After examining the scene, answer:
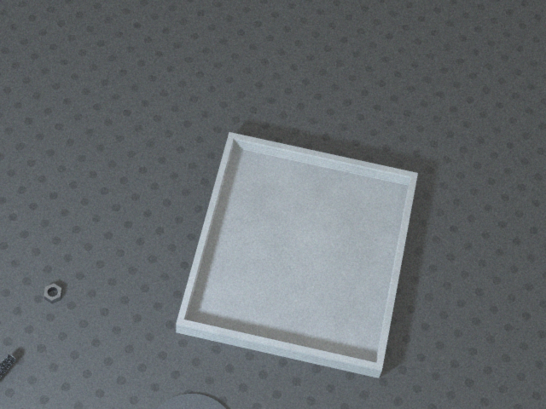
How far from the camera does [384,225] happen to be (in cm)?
125.3

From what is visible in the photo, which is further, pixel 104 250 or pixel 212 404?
pixel 104 250

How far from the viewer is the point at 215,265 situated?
121.9 cm

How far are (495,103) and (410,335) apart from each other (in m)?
0.299

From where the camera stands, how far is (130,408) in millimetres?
1144

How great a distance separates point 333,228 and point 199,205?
14.0 centimetres

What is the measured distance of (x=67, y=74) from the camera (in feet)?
4.335

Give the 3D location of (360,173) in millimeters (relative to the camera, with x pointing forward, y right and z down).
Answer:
(1277, 92, -33)

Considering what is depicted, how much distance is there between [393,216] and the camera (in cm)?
125.9

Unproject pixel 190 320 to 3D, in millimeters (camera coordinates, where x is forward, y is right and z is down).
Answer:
(1188, -81, 114)

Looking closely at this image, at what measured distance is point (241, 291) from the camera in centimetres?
120.6

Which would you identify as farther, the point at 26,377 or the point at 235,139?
the point at 235,139

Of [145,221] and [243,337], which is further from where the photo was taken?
[145,221]

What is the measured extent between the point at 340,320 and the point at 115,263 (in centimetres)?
23.2

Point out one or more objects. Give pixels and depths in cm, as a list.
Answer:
- nut (50, 289): 119.3 cm

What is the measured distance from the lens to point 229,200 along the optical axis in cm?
125.5

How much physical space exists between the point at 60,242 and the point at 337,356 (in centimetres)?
30.2

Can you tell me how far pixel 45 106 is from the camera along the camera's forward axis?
1.300m
